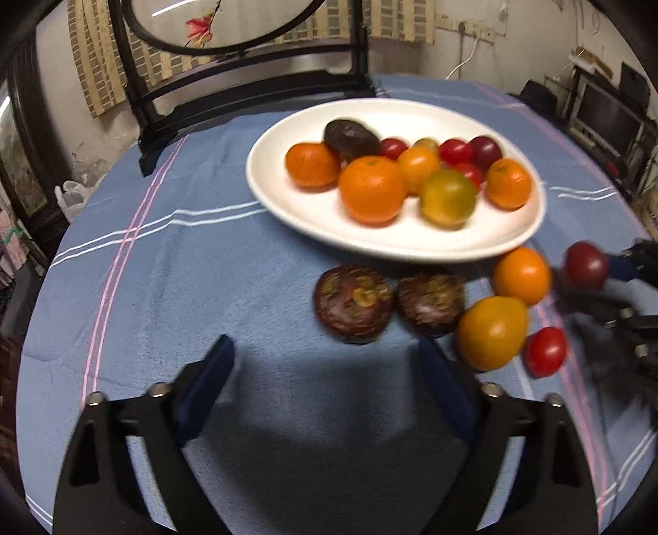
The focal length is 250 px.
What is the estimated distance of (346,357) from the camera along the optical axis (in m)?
0.12

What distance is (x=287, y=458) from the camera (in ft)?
0.31

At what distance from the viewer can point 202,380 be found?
0.07m

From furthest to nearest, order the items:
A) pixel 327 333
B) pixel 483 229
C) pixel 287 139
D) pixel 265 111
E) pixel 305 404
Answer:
pixel 265 111 → pixel 287 139 → pixel 483 229 → pixel 327 333 → pixel 305 404

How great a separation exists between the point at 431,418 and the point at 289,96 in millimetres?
407

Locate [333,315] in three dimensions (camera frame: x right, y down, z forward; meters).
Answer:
(0.004, 0.021, 0.117)

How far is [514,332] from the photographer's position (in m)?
0.09

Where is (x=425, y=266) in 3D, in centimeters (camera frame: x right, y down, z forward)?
(5.5, -0.2, 13.2)

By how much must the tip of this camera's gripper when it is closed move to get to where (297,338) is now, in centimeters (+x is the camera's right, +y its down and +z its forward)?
(-1.5, 0.1, 0.0)

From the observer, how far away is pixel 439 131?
9.42 inches

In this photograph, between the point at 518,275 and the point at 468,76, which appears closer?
the point at 518,275

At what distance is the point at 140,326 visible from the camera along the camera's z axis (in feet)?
0.45

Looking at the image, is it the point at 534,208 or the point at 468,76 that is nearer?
the point at 534,208

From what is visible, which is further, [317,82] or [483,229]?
[317,82]

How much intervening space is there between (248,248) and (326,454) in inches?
5.36

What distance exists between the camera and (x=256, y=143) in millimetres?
200

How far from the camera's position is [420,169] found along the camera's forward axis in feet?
0.52

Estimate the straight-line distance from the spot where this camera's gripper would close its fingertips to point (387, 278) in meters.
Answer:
0.05

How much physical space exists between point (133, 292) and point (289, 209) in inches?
5.41

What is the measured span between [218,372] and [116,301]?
14.0 cm

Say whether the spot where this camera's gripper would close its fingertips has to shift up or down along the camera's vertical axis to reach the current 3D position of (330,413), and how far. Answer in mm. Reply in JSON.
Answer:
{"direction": "down", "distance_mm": 33}

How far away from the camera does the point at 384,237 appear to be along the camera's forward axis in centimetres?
15.9

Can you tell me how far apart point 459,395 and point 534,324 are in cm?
10.3

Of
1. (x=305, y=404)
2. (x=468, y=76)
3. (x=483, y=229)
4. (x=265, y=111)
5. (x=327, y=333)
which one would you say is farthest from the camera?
(x=468, y=76)

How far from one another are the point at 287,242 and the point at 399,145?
11.8cm

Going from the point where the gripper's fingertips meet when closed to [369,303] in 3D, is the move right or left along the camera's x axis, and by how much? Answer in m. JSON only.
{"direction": "right", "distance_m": 0.022}

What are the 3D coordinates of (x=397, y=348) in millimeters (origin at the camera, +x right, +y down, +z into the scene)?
(38, 40, 123)
